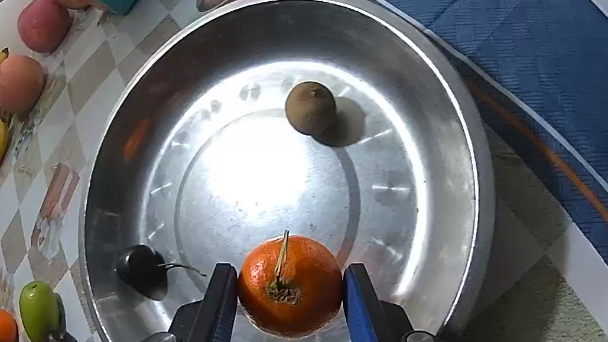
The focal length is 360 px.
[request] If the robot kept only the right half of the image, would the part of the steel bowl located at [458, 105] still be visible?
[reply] yes
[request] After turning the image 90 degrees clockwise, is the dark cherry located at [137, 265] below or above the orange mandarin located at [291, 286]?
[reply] above
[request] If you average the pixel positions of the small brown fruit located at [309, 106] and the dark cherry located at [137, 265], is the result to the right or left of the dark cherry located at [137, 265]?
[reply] right
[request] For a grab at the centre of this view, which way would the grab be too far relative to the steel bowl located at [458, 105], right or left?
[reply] left
